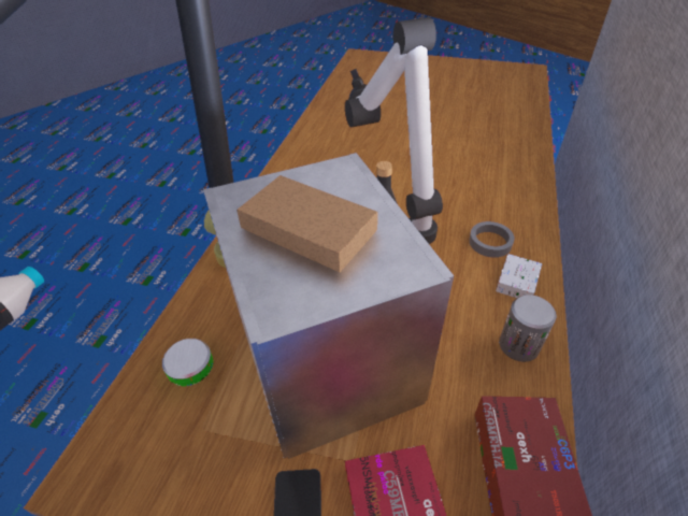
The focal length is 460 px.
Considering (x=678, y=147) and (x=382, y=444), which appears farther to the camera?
(x=678, y=147)

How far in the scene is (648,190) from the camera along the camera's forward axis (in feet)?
3.30

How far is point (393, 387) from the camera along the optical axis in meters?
0.70

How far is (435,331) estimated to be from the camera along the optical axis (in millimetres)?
639

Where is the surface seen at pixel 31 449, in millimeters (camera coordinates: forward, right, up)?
(1417, -964, -592)

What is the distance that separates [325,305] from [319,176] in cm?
26.5

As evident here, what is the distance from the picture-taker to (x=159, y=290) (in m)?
1.87

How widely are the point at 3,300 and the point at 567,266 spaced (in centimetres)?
152.9

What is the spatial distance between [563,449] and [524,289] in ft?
1.13

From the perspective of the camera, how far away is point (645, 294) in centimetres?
93.0

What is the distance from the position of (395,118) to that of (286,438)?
3.696 ft

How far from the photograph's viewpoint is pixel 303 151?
4.521 ft

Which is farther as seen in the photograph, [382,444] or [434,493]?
[382,444]

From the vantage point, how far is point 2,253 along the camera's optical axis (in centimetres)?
205.6

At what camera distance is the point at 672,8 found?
1.06 m

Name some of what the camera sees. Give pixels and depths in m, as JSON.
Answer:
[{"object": "box", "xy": [309, 221], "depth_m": 0.601}, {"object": "can", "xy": [527, 328], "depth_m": 0.777}]

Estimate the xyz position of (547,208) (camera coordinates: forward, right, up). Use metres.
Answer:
(1.160, 0.515, 0.126)

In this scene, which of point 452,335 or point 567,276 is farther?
point 567,276
